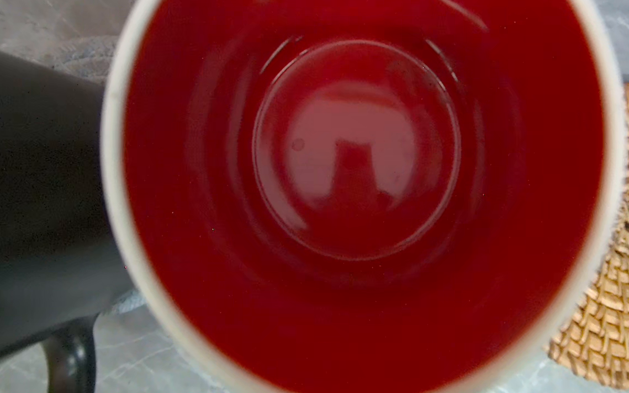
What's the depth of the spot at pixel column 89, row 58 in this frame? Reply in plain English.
Looking through the camera, the spot at pixel column 89, row 58 is about 163 mm away.
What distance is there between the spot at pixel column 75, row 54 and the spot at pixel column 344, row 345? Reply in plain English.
A string stretched from the spot at pixel column 75, row 54 to the spot at pixel column 344, row 345 would measure 161 mm.
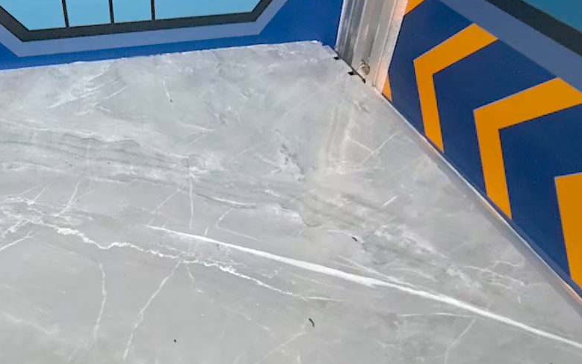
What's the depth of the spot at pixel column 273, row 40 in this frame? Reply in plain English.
Looking through the camera, the spot at pixel column 273, row 40 is about 502 mm away.
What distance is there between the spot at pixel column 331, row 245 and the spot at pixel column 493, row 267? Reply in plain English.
A string stretched from the spot at pixel column 331, row 245 to the spot at pixel column 493, row 267 would measure 84 mm.
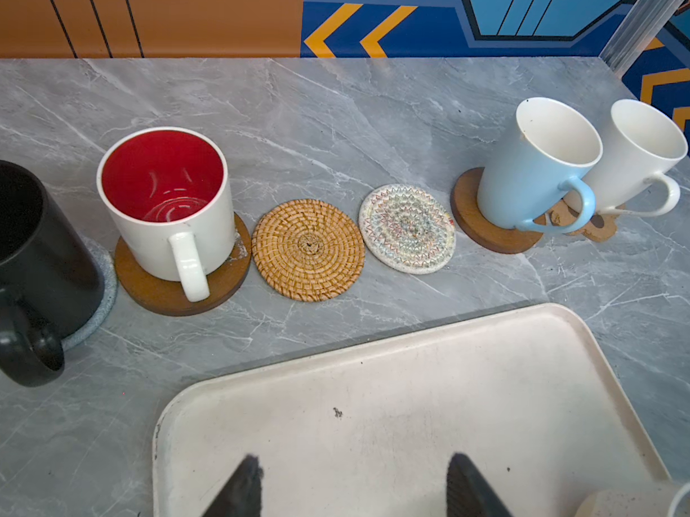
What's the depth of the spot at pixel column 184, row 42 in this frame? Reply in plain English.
Looking through the camera, the spot at pixel column 184, row 42 is about 491 mm away.
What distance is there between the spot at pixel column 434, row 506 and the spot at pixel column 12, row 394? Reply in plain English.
A string stretched from the spot at pixel column 434, row 506 to the spot at pixel column 12, row 394 would measure 308 mm.
